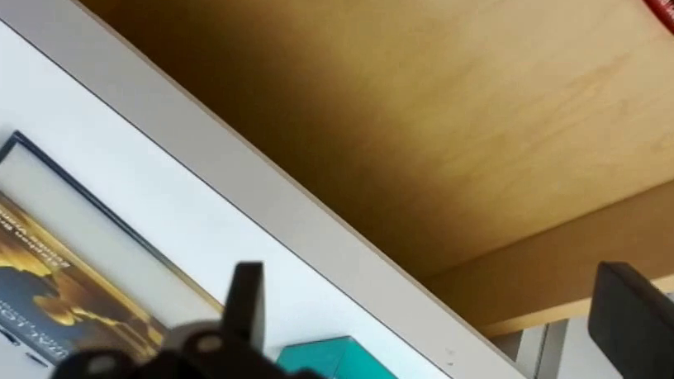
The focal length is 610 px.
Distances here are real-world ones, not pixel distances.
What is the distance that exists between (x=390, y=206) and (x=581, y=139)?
6.48 inches

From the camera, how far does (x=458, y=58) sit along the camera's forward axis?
39.4 centimetres

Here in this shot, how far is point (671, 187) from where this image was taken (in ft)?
1.273

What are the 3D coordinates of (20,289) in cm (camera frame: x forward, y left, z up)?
(44.0, 23.7, -7.5)

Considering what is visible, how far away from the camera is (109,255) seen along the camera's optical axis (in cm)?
38.7

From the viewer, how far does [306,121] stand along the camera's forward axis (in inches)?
19.09

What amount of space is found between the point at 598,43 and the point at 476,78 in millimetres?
75

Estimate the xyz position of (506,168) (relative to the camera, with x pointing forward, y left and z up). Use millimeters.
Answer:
(437, -120, 15)

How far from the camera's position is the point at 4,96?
1.146 ft

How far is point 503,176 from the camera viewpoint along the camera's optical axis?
17.45 inches

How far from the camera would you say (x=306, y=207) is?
14.32 inches

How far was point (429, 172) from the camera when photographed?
46.8 cm

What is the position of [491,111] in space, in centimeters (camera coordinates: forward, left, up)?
(41.1, -10.2, 5.1)

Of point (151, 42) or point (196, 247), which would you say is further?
point (151, 42)

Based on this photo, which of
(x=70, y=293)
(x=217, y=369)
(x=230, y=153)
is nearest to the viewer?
(x=217, y=369)

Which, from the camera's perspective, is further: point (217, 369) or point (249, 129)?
point (249, 129)

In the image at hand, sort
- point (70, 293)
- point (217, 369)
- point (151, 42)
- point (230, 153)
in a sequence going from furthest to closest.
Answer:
point (151, 42), point (70, 293), point (230, 153), point (217, 369)

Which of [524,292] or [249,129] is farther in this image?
[249,129]

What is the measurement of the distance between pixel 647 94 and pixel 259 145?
0.296 metres

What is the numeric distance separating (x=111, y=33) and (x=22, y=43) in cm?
5.1

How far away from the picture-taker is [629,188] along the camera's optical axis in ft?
1.338

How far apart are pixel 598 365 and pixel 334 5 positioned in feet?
1.008

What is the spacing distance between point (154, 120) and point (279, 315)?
15.3cm
